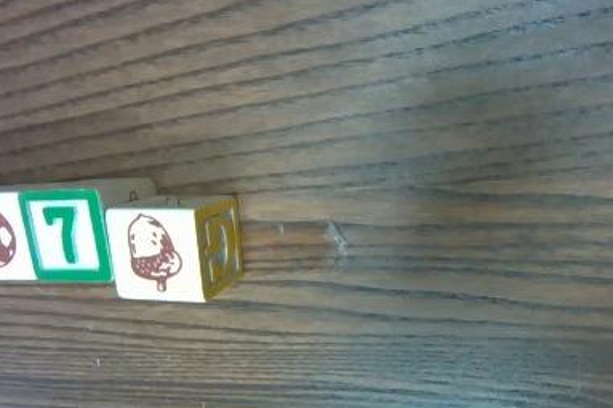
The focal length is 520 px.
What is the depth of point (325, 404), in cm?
19.5
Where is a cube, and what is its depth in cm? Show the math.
Location: (173, 234)
Endpoints: (112, 251), (240, 248)
Size in pixels = √((240 - 112)² + (251 - 248)²) = 128 px
Physical size ≈ 3.9 cm
Depth = focal length × physical size / size in pixels = 520 × 3.9 / 128 = 15.8 cm
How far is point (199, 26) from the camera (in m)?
0.17
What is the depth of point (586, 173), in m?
0.16
